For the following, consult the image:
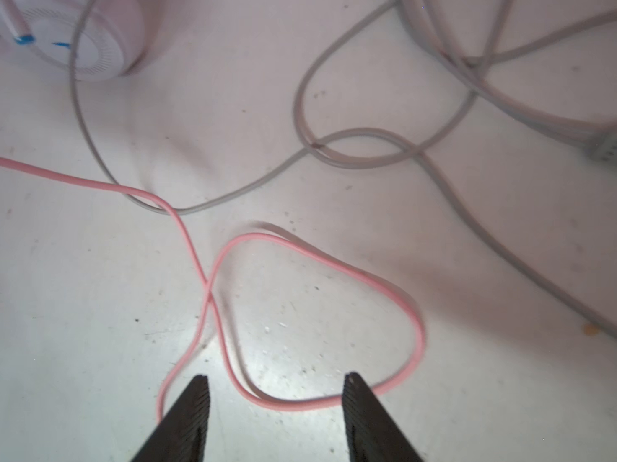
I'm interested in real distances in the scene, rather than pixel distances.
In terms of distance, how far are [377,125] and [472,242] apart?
8.3 centimetres

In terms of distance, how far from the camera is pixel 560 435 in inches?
5.92

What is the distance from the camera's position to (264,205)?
19.5 centimetres

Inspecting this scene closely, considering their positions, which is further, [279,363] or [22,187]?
[22,187]

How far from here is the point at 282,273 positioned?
0.618ft

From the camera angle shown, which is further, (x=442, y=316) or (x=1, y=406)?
(x=1, y=406)

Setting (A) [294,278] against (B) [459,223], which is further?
(A) [294,278]

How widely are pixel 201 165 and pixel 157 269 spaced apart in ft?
0.280

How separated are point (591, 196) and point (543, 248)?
31 mm

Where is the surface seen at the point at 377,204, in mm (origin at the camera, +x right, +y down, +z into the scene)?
(40, -15, 177)

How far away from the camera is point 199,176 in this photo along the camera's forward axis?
209mm

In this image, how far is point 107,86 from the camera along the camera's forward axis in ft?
0.784

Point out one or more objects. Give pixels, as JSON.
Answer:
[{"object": "grey cable", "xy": [369, 132]}, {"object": "pink cable", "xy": [419, 334]}]

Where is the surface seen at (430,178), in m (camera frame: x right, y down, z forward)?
(0.068, -0.028, 0.170)

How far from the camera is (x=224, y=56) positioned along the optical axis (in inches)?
8.26

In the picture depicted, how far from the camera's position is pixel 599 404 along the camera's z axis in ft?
0.485

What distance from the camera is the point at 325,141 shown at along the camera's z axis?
18.4 centimetres

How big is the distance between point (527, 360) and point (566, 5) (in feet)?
0.559
